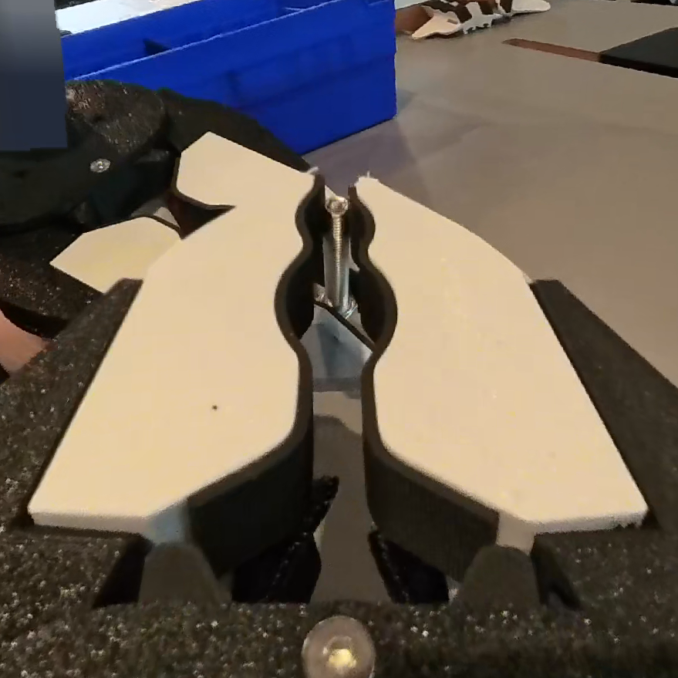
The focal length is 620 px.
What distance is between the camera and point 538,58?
1.786 ft

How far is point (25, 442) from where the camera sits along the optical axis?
7.3cm

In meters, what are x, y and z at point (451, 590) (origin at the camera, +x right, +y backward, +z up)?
(0.029, -0.176, -0.063)

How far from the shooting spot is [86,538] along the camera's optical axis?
6.6 cm

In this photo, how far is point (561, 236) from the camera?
1.009 feet

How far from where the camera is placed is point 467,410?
0.250 ft

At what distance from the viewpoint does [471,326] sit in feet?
0.286

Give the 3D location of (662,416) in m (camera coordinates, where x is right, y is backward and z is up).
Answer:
(0.038, -0.076, -0.008)

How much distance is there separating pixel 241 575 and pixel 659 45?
21.45 inches

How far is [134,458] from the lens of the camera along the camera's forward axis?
0.235 ft

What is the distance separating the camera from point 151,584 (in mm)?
61

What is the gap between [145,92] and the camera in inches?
7.79

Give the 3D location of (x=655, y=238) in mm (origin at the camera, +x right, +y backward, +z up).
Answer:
(151, -291, 50)
